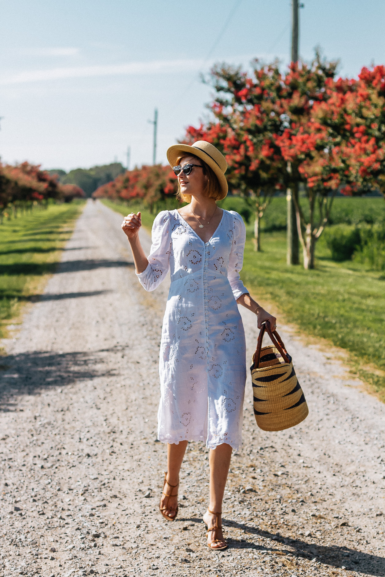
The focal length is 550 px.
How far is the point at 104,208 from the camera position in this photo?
6894cm

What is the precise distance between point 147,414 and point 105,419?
37 cm

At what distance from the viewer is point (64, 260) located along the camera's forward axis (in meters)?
16.4

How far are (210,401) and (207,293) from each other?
0.56 meters

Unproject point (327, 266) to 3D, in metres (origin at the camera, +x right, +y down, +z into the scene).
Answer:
(4.10, -0.66, 16.84)

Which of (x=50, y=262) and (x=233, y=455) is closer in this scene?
(x=233, y=455)

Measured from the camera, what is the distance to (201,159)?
3.03m

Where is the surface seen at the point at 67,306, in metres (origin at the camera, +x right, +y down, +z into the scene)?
(-2.23, 0.33, 9.95)

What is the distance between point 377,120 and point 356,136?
50 cm

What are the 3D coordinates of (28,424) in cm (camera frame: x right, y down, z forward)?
(-139, 115, 471)

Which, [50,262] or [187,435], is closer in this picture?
[187,435]

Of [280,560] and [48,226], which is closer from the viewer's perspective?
[280,560]

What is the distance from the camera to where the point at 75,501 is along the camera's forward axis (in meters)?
3.39

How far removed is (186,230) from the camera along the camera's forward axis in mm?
2982

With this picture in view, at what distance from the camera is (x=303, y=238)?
609 inches

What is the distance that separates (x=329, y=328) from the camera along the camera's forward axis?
7824 millimetres

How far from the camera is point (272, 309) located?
923 centimetres

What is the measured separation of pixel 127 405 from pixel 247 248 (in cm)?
1633

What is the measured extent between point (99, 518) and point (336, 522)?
1346mm

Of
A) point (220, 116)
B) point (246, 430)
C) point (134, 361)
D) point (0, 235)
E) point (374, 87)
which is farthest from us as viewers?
point (0, 235)

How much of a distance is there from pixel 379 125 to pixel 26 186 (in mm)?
26861

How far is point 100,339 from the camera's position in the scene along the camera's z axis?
7.55m

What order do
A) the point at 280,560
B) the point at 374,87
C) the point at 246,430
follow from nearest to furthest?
the point at 280,560 → the point at 246,430 → the point at 374,87
